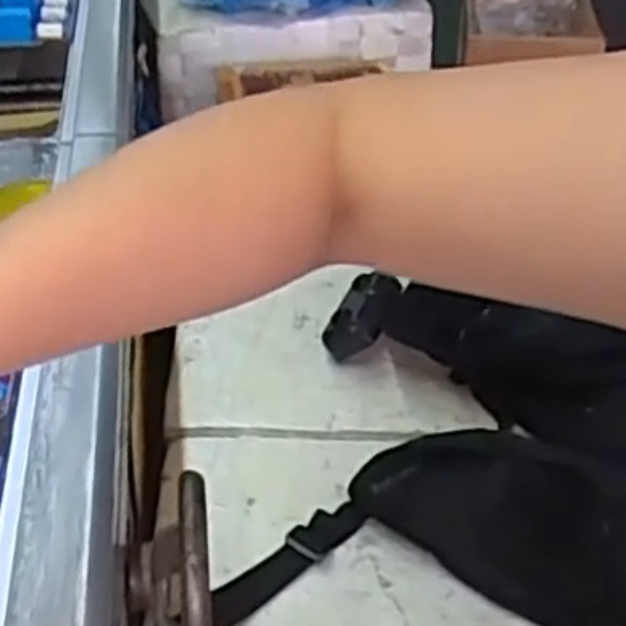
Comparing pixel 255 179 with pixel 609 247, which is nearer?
pixel 609 247

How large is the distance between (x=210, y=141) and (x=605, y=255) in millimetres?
143

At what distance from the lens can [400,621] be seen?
27.19 inches

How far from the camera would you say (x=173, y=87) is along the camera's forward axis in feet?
4.964

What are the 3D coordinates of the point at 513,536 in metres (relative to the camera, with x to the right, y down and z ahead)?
(0.131, 0.146, 0.693)

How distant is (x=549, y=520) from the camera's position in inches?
26.82

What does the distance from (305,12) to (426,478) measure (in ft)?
3.034

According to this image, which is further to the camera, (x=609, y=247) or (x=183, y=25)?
(x=183, y=25)

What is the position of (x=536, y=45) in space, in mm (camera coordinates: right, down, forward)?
(361, -432, 1695)

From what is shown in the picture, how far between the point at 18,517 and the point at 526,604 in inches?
14.94

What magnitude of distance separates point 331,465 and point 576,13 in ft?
4.046

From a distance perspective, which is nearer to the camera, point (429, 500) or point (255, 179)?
point (255, 179)

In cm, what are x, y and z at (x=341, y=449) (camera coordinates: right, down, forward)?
(2.2, 10.6, 81.6)

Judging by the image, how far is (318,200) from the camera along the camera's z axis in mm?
363

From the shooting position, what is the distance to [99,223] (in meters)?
0.324

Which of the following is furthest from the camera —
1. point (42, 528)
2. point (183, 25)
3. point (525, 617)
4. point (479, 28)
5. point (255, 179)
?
point (479, 28)

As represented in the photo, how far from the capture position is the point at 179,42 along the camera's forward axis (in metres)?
1.466

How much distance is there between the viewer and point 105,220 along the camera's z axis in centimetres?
32.5

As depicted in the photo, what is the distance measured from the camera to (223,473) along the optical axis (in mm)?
795

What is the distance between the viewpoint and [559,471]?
69.5cm

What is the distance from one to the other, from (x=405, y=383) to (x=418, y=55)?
0.854m

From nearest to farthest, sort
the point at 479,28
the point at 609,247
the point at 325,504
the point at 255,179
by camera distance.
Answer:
the point at 609,247 < the point at 255,179 < the point at 325,504 < the point at 479,28

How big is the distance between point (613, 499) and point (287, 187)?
412 mm
